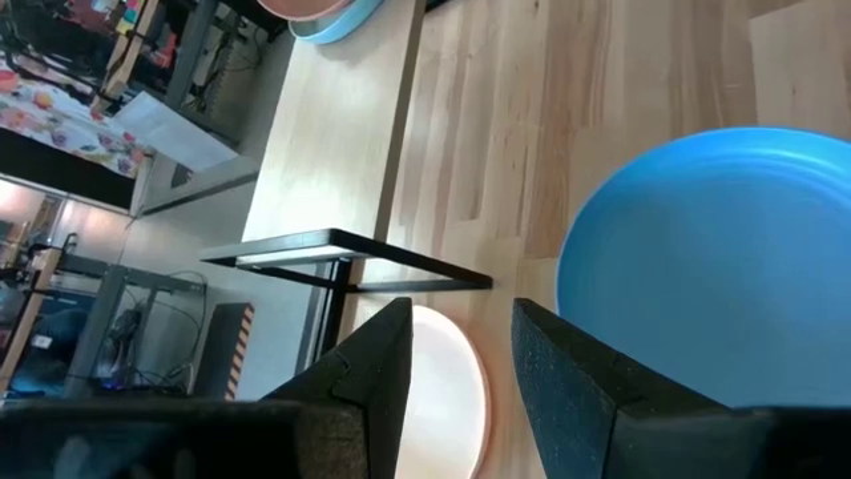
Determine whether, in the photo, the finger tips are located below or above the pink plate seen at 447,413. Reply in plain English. The finger tips appear above the pink plate seen at 447,413 in the photo.
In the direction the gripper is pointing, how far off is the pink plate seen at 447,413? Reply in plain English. The axial distance from the jaws to the pink plate seen at 447,413 is 21.1 cm.
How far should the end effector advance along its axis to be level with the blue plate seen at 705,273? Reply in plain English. The remaining forward travel before the fingers are even with the blue plate seen at 705,273 is 16.1 cm.
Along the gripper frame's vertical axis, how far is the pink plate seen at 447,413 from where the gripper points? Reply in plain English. The up/down offset of the pink plate seen at 447,413 from the tool axis, in the gripper's frame, is 21.6 cm down.
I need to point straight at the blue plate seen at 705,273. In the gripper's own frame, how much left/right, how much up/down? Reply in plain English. In the gripper's frame, pointing the fingers straight at the blue plate seen at 705,273 calls for a shift of 17.1 cm to the right and 5.9 cm down.
